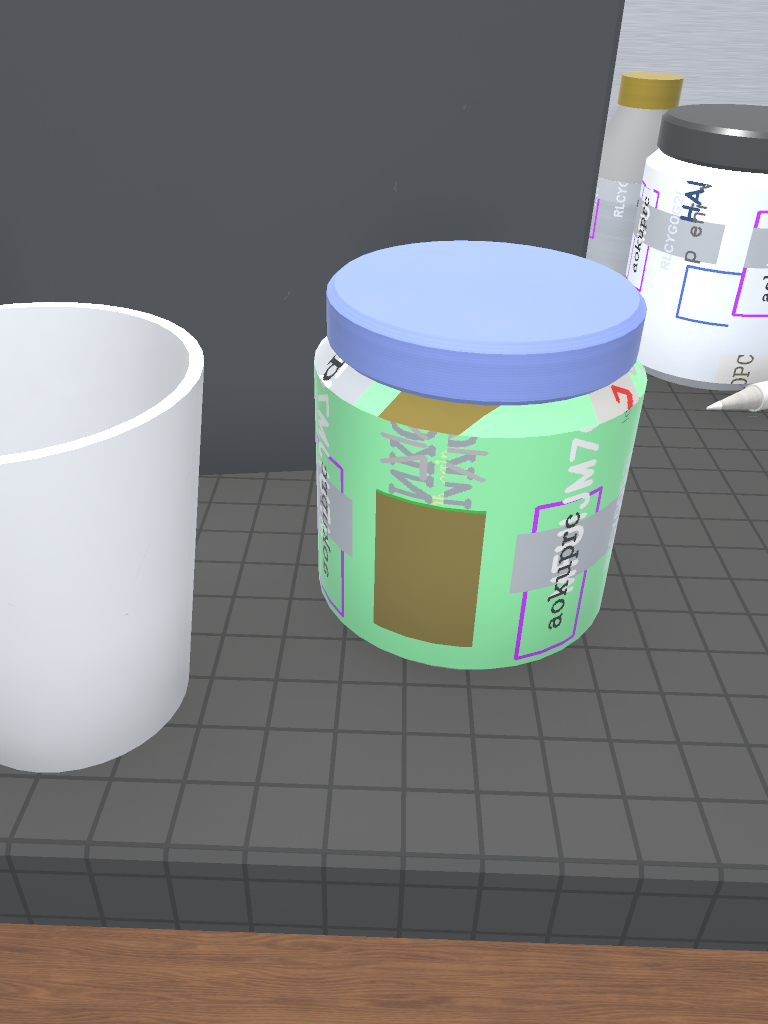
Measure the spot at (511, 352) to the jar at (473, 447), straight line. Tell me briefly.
Straight line: 2.2 cm.
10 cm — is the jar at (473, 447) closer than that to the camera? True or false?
False
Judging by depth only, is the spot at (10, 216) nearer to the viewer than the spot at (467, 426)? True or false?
False
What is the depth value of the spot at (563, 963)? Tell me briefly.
That's 104.7 cm.
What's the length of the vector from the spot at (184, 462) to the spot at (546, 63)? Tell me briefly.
That's roughly 17.0 cm.
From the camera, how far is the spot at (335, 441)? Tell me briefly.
21.1 cm, roughly.
